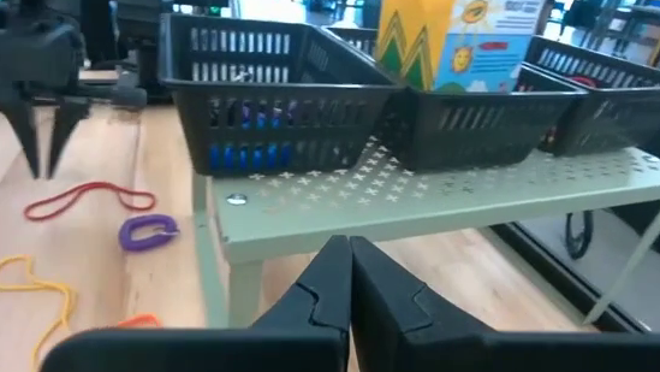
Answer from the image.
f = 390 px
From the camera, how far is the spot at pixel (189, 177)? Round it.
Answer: 47 centimetres.
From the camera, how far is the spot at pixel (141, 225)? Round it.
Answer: 38 centimetres.
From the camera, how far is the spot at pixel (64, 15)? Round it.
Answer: 35 centimetres.
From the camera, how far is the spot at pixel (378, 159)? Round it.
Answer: 24 centimetres.
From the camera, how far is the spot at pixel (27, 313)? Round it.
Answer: 29 centimetres.
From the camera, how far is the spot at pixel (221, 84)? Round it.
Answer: 16 centimetres.
